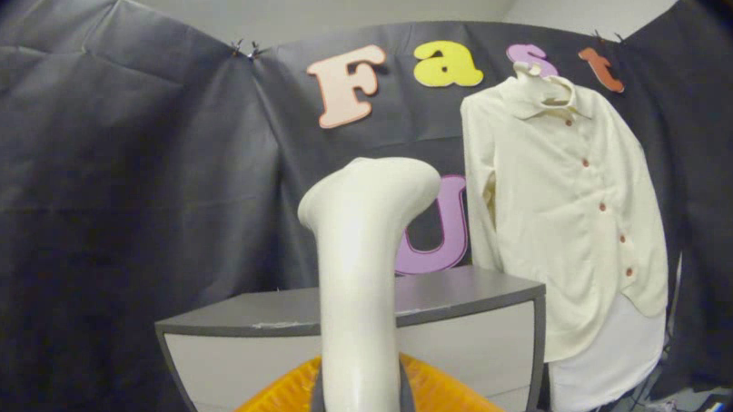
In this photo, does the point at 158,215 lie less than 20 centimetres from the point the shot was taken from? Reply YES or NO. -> NO
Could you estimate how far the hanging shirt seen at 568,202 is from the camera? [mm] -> 434
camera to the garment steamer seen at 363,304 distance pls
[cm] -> 11.9
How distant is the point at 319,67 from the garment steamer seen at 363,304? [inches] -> 39.1
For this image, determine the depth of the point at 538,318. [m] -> 0.280
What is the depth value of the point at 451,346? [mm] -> 275
